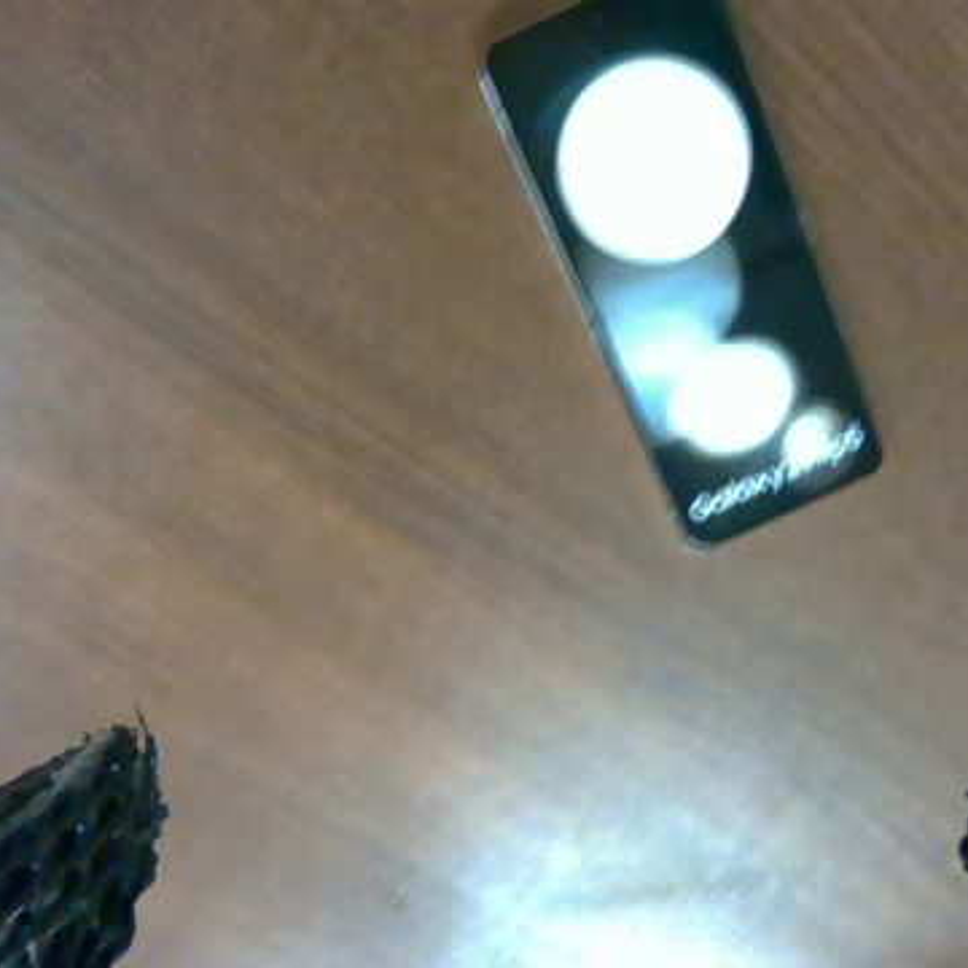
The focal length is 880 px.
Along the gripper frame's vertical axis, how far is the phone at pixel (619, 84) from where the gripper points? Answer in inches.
2.6 up
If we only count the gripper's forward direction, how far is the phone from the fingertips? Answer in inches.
7.9
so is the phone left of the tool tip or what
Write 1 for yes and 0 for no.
0
